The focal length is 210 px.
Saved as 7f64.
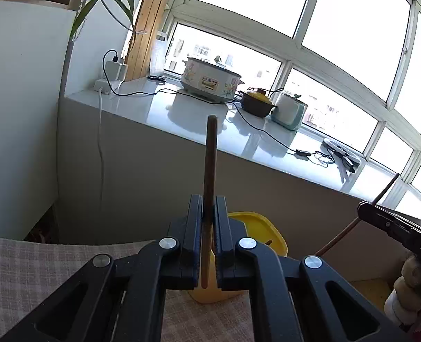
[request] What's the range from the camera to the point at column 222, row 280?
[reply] ~72 millimeters
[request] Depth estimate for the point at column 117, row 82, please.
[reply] ~528 millimeters
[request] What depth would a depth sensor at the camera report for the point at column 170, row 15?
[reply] ~854 millimeters
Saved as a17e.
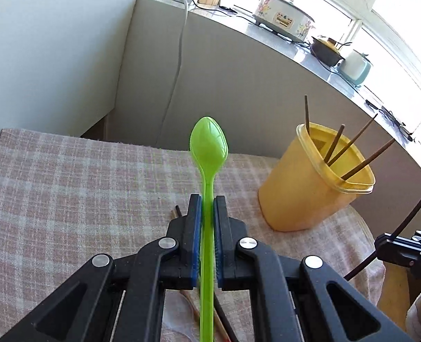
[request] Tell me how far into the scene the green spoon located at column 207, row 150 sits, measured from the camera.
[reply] ~133 millimeters
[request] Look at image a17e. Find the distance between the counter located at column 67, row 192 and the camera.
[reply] ~217 millimeters
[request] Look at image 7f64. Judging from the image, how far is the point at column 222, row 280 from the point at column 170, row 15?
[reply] ~1147 millimeters
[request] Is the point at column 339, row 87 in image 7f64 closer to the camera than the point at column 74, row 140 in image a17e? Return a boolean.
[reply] false
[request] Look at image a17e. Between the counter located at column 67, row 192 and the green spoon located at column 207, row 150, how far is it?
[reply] ~196 millimeters
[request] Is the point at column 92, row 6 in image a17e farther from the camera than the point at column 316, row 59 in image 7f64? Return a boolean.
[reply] false
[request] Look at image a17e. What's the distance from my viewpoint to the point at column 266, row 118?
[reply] ~448 millimeters
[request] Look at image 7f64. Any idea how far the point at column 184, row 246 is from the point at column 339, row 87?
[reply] ~1356 millimeters
